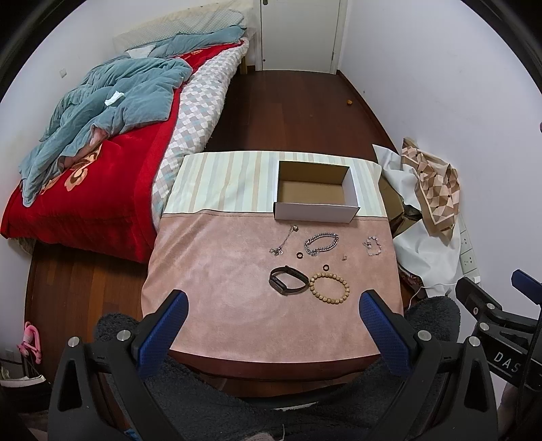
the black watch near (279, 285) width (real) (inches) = 2.2
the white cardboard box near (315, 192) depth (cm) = 49.4
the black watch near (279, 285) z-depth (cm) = 37.9
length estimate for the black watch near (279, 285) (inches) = 3.0
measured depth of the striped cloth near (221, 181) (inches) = 20.1
